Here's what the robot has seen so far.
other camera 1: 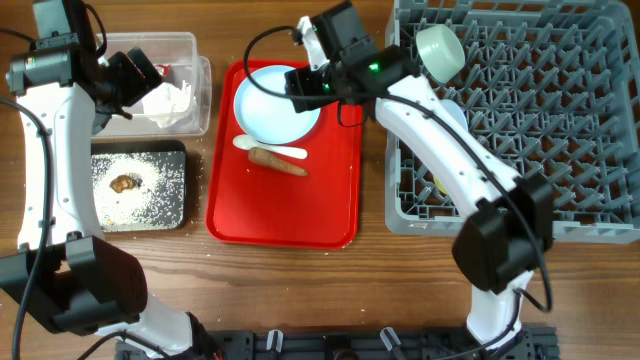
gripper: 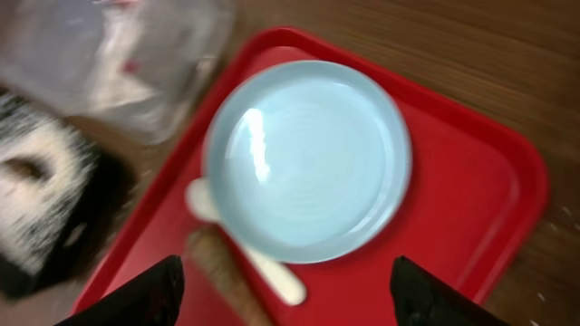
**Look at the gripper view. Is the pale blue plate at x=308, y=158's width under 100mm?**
Nope

